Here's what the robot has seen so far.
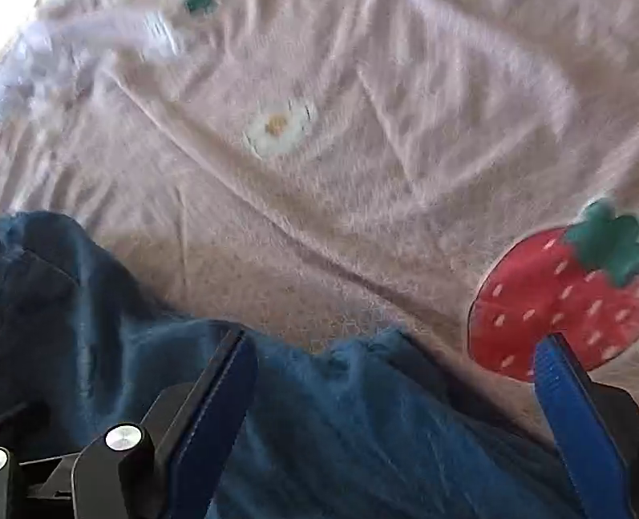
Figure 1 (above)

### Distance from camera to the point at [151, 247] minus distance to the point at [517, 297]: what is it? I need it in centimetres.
Looks like 7.8 cm.

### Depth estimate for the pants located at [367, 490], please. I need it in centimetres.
That's 13.0 cm.

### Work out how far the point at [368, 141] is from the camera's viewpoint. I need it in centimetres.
About 20.5 cm.

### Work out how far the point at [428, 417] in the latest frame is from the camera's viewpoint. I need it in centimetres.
Somewhere near 12.9 cm.

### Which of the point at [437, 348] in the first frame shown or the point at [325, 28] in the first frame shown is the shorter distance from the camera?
The point at [437, 348] in the first frame shown.

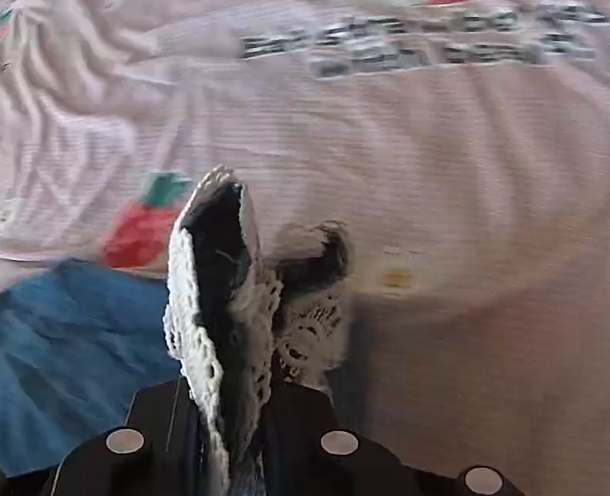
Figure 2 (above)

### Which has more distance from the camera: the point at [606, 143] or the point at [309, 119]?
The point at [309, 119] is the more distant one.

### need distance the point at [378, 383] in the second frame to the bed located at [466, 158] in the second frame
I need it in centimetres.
Estimated: 11.8 cm.

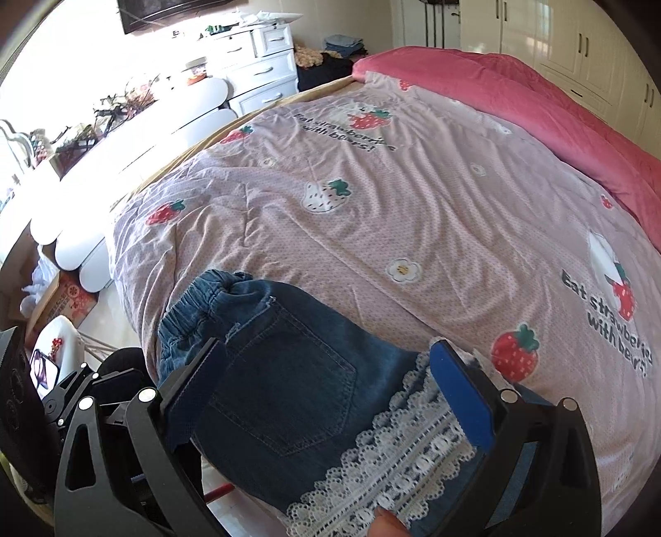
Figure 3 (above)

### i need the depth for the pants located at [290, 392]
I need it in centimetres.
Roughly 18.7 cm.

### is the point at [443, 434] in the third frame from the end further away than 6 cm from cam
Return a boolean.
True

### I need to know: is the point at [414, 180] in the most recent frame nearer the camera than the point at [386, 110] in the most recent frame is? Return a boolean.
True

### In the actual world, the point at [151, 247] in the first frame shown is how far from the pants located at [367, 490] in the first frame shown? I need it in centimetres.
I get 15.8 cm.

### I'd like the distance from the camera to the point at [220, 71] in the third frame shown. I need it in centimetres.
Estimated at 93.8 cm.

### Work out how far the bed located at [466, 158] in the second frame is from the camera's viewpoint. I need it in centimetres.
Approximately 22.6 cm.

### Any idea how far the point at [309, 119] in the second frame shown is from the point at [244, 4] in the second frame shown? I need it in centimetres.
Estimated: 14.6 cm.

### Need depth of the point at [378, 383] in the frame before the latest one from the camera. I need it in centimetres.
The point at [378, 383] in the frame before the latest one sits about 18.9 cm away.

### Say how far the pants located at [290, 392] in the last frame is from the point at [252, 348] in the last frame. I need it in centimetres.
approx 4.8 cm

